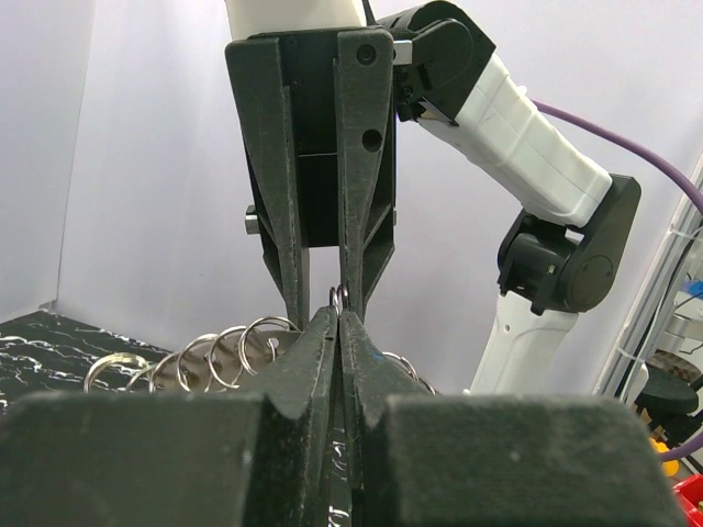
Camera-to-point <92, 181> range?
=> I'd estimate 804 mm.
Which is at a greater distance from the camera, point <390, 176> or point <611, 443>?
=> Point <390, 176>, by depth.
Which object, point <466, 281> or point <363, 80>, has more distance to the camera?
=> Point <466, 281>, I'd say.
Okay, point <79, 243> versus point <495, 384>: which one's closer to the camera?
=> Point <495, 384> is closest.
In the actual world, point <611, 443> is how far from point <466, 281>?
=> Best guess: 729 mm.
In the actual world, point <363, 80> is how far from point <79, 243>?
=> It comes to 848 mm.
